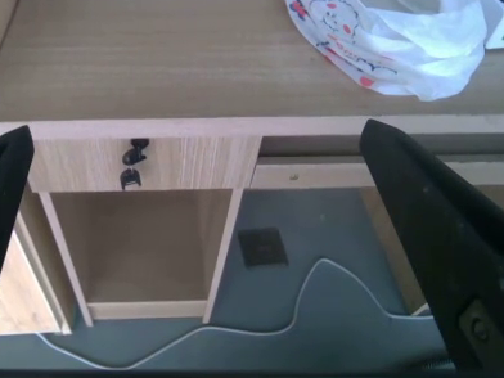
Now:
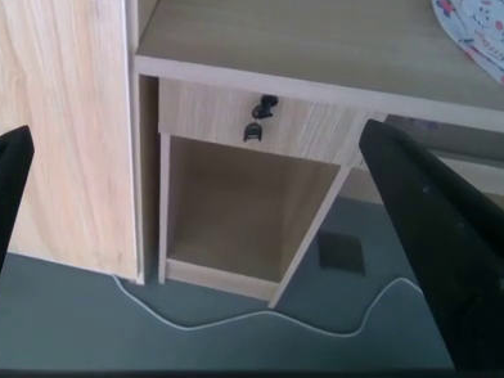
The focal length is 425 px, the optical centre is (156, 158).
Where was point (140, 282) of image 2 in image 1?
[66, 331]
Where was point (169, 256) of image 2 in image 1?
[89, 301]
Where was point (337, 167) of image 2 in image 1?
[230, 190]
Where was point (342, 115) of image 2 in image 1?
[219, 143]
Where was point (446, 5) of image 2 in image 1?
[299, 8]
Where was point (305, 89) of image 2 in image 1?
[172, 126]
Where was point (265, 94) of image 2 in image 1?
[133, 138]
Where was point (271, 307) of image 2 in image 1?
[206, 323]
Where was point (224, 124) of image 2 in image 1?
[100, 172]
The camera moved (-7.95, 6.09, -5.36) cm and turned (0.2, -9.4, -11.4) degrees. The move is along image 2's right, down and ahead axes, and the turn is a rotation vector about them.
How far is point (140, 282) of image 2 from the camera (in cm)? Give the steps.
In image 1: (66, 331)
Lens distortion: small
Corrected for the turn = (66, 331) rotated by (-0.2, 9.4, 11.4) degrees = (105, 314)
Disparity in x = 105 - 140 = -35 px
Pixels from centre = 105 - 156 = -51 px
Depth = (focal length * move right - pixels from centre * move ahead) / disparity = (425 * (-7.95) - (-51) * (-5.36)) / (-35) = (-3378.75 - 273.36) / (-35) = -3652.11 / (-35) = 104.3 cm
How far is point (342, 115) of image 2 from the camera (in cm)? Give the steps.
In image 1: (219, 143)
Lens distortion: small
Corrected for the turn = (219, 143) rotated by (-0.2, 9.4, 11.4) degrees = (294, 164)
Disparity in y = 164 - 115 = 49 px
Pixels from centre = 164 - 158 = 6 px
Depth = (focal length * move down - pixels from centre * move ahead) / disparity = (425 * 6.09 - 6 * (-5.36)) / 49 = (2588.25 - (-32.16)) / 49 = 2620.41 / 49 = 53.5 cm
